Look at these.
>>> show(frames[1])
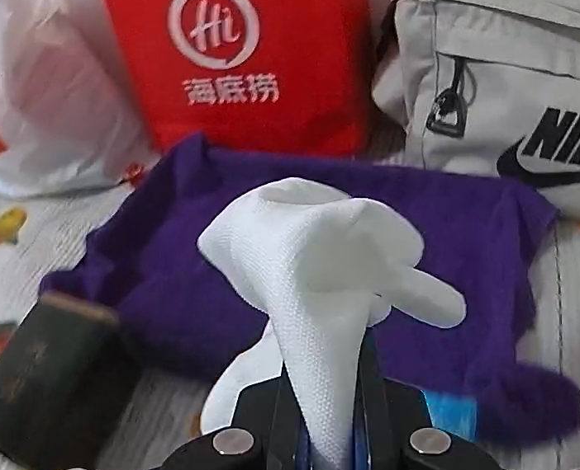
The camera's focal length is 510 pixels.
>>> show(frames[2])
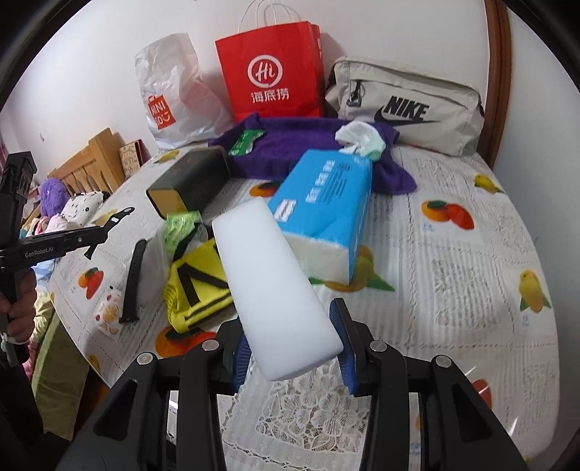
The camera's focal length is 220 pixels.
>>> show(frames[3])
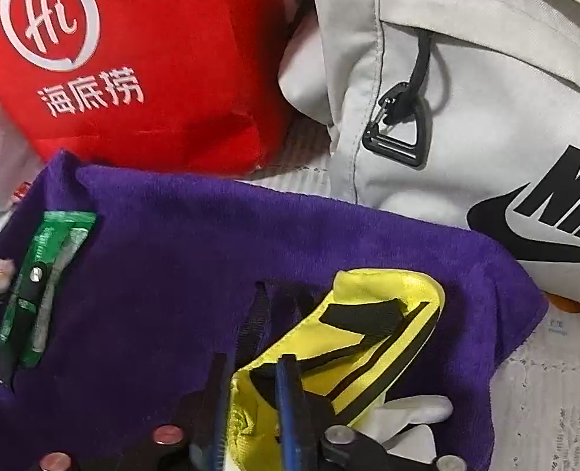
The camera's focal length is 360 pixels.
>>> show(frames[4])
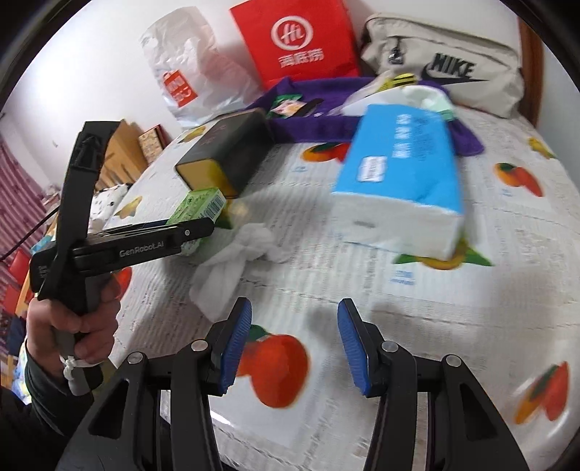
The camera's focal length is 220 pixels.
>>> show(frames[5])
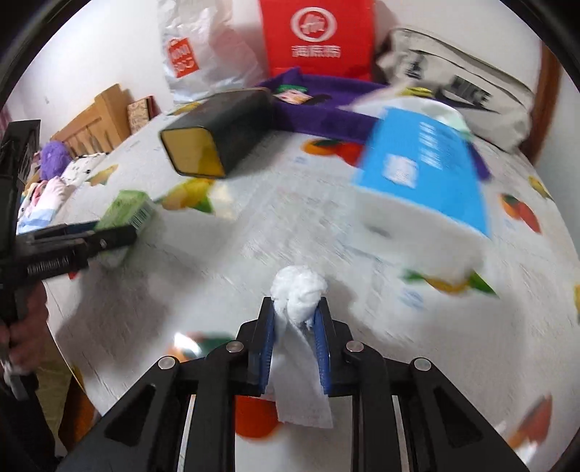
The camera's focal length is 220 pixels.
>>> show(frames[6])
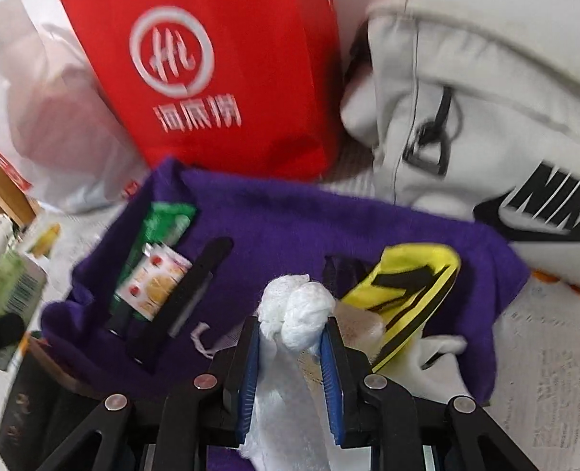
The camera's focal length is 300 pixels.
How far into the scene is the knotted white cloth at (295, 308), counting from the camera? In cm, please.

About 10.9 cm.

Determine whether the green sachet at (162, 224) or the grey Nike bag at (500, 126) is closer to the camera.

The grey Nike bag.

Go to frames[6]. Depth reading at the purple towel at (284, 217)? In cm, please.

About 25.4 cm.

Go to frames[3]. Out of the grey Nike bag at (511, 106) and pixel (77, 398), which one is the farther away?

Pixel (77, 398).

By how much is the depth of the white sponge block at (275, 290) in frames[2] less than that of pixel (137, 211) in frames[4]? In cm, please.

23.7 cm.

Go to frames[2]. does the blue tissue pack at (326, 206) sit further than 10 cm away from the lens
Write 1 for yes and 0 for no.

1

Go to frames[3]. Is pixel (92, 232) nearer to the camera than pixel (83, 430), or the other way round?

Pixel (83, 430).

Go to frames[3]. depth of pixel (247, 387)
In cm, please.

About 13.0 cm.

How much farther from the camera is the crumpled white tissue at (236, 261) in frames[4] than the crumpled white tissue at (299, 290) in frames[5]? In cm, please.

7.4 cm.

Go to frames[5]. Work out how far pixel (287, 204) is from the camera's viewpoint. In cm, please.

About 18.5 cm.

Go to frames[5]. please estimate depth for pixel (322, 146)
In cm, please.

About 23.8 cm.

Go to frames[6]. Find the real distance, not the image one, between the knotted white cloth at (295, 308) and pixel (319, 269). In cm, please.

About 11.7 cm.

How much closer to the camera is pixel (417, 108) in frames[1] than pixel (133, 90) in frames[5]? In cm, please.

15.6 cm.

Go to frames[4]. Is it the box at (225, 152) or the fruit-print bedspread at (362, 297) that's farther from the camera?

The box.

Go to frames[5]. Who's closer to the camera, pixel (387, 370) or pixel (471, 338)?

Pixel (387, 370).

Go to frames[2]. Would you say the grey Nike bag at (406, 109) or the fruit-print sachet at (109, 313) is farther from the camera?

The grey Nike bag.

